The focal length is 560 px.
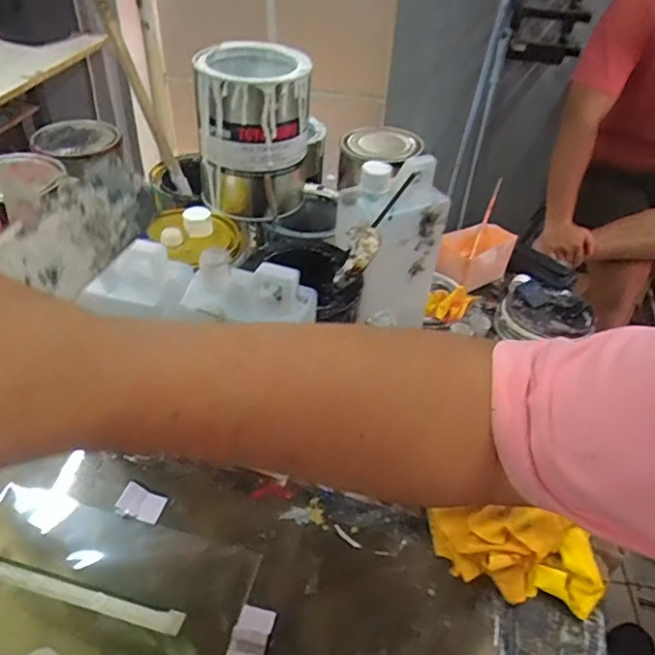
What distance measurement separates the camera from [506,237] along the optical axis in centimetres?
77.7

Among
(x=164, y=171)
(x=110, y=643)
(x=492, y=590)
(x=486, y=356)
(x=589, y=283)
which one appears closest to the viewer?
(x=486, y=356)

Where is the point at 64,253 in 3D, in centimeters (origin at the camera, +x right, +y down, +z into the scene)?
(-11.4, -3.2, 24.4)

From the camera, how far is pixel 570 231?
138.8 centimetres

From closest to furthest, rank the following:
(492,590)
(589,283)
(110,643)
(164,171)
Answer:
(110,643) → (492,590) → (164,171) → (589,283)

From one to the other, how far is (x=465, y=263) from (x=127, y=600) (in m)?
0.55

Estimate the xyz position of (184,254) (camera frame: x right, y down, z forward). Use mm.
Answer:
(-132, -68, 519)

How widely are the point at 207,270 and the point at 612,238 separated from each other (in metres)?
1.30

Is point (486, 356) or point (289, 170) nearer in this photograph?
point (486, 356)

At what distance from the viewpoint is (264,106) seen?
497 mm

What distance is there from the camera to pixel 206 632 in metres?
0.43

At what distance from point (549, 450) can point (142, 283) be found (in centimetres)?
30.2

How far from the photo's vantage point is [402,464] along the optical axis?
0.841ft

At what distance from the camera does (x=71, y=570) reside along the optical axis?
0.46 metres

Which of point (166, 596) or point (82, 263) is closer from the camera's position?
point (82, 263)

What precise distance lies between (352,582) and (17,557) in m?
0.28

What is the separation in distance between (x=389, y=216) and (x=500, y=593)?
13.14 inches

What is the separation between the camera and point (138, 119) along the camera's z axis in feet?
6.65

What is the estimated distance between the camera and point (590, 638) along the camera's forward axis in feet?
1.46

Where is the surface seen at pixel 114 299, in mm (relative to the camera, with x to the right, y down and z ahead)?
(-159, -21, 420)

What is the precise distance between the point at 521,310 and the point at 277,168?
343 millimetres

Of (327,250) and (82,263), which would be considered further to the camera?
(327,250)

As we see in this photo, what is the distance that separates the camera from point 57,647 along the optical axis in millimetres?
415
